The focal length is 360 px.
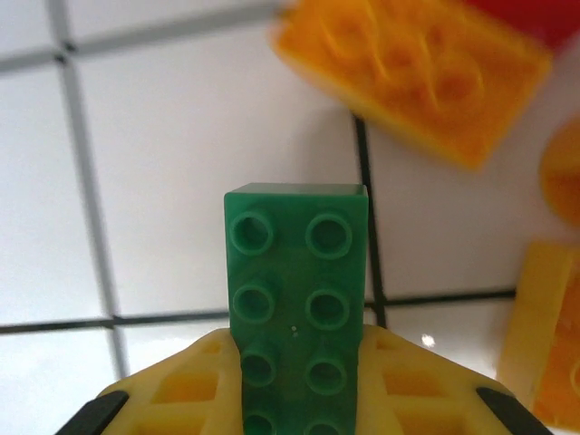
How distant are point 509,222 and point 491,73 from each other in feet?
0.156

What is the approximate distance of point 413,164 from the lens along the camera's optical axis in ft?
0.374

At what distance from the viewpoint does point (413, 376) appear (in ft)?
0.225

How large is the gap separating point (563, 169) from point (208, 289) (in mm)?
117

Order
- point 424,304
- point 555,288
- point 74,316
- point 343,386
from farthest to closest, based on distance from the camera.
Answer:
point 74,316 > point 424,304 > point 555,288 > point 343,386

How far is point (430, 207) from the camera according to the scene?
0.376 feet

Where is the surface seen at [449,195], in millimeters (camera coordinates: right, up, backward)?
(51, 8, -113)

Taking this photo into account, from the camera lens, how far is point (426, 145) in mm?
96

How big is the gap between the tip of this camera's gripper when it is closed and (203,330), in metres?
0.051

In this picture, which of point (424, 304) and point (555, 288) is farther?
point (424, 304)

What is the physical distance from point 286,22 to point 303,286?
7.0cm

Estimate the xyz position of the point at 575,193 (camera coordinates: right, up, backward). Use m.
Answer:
(0.084, 0.008, -0.104)

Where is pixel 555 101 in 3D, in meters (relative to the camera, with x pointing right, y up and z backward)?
(0.079, 0.036, -0.106)

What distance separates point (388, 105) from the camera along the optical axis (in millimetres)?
93

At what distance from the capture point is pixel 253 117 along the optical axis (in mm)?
120

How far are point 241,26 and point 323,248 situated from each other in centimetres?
8.5

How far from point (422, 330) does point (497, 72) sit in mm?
80

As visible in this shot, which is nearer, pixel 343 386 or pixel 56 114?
pixel 343 386

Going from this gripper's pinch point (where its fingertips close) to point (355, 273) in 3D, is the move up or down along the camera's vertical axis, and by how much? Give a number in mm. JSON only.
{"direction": "up", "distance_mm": 24}

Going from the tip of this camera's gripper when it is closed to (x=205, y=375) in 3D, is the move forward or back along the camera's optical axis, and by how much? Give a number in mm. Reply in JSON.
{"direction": "back", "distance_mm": 23}

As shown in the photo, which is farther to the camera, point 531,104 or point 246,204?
point 531,104

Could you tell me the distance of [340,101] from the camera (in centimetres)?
11.5

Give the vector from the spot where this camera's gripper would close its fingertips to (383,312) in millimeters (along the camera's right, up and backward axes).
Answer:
(30, 4, -27)

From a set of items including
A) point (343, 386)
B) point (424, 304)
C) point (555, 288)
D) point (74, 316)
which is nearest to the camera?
point (343, 386)

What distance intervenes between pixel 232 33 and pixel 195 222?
0.213 ft

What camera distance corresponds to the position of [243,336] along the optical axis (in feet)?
0.267

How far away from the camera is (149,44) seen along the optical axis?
12.2 cm
